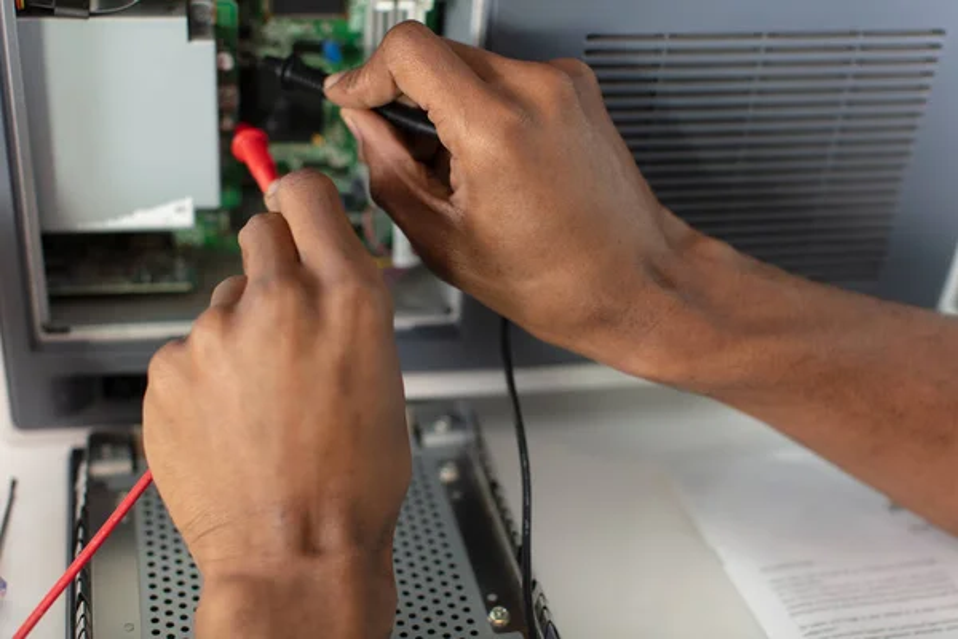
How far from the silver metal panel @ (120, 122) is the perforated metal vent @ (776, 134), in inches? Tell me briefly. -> The Euclidean distance from the perforated metal vent @ (776, 134) to the silver metal panel @ (120, 122) measures 10.4in.
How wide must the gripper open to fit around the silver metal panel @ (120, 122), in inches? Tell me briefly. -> The width across the silver metal panel @ (120, 122) works out to 3.2in.
